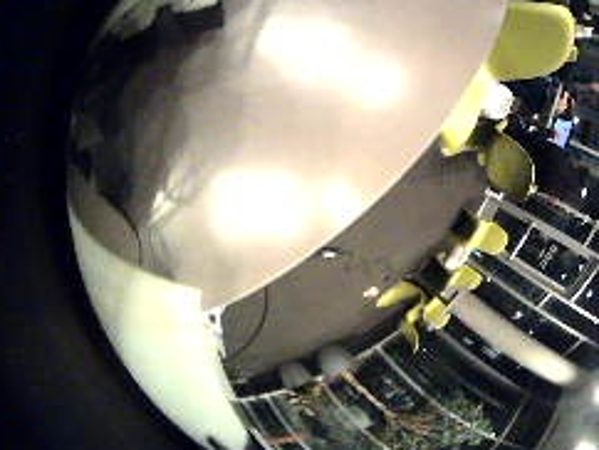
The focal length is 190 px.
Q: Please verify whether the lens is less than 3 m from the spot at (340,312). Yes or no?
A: yes
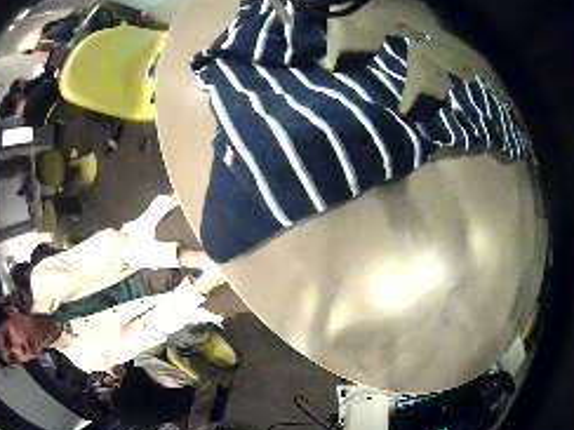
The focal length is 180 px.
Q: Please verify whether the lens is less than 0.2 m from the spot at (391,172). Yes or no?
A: yes
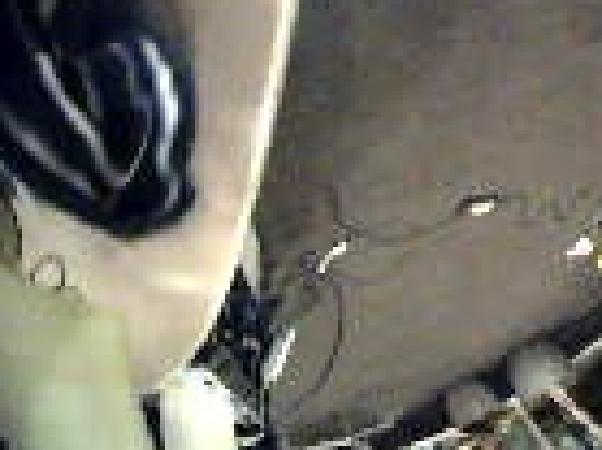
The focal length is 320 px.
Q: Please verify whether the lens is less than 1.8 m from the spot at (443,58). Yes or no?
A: yes
